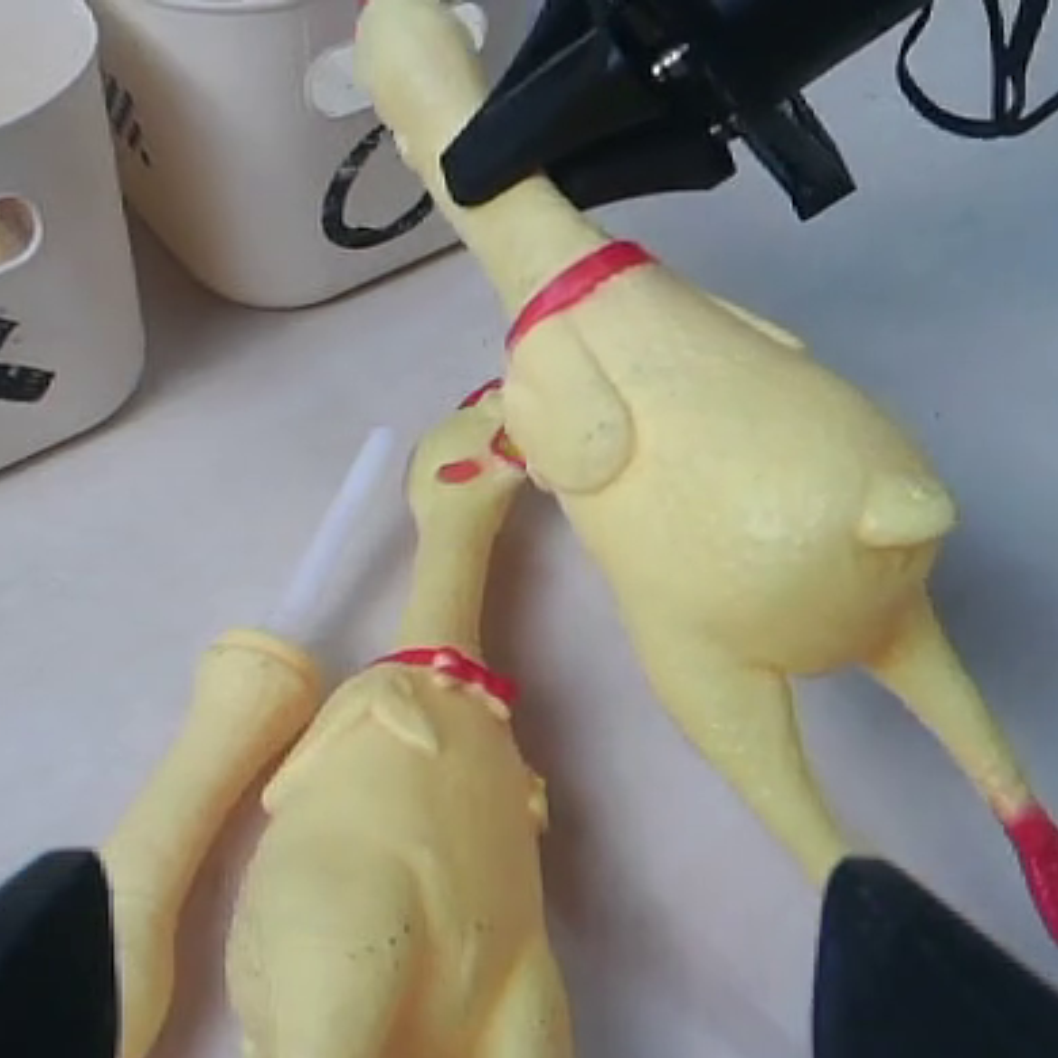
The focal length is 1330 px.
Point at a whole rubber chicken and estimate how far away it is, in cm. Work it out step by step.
Position in the image: (760, 516)
Edges: (602, 566), (878, 409)
Size in the image = sqrt((878 - 602)**2 + (566 - 409)**2) = 318 px
Real size ~ 7.1 cm
Distance = focal length * real size / size in the image = 1330 * 7.1 / 318 = 29.7 cm
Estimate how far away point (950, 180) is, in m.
0.64
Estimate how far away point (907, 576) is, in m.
0.29
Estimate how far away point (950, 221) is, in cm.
61.9
